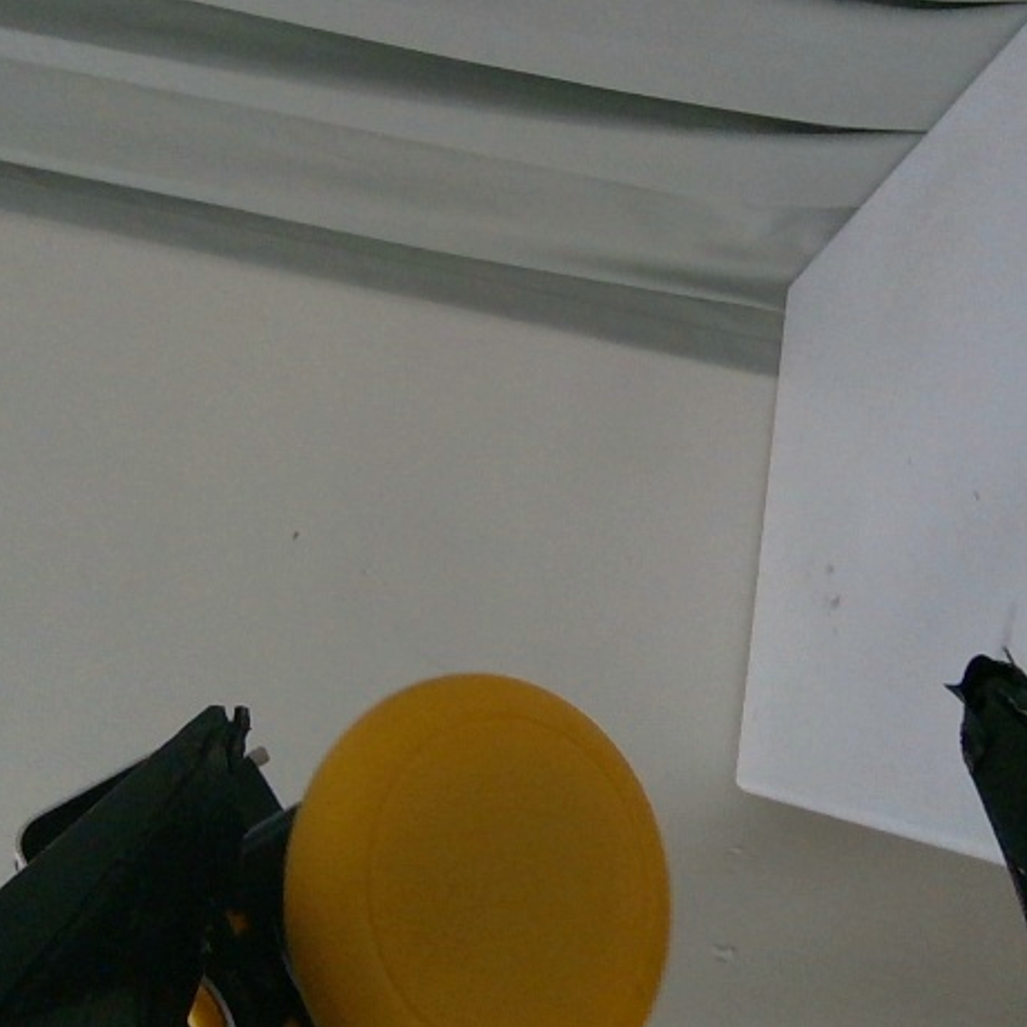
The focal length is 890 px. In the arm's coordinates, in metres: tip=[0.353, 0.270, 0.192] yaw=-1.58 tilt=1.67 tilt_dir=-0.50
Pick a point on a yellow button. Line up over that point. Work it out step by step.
Yellow button: at (478, 880)
Spot straight below the gripper: right of the image
Gap right in the image ≈ -0.012 m
Gap up in the image ≈ -0.023 m
Image right, in the arm's axes = (cos(yaw), sin(yaw)) = (cos(-1.58), sin(-1.58)) = (-0.009, -1.000)
Image up, in the arm's axes = (-sin(yaw), cos(yaw)) = (1.000, -0.009)
Move = gap right · image right + gap up · image up = -0.012 · (-0.009, -1.000) + (-0.023) · (1.000, -0.009) = (-0.023, 0.012) m
Goal = tip + move = (0.353, 0.270) + (-0.023, 0.012) = (0.330, 0.282) m
Distance to move = √((-0.023)² + 0.012²) = 0.026 m
Lined up already (within 0.02 m)? 0.026 ≥ 0.02, so no
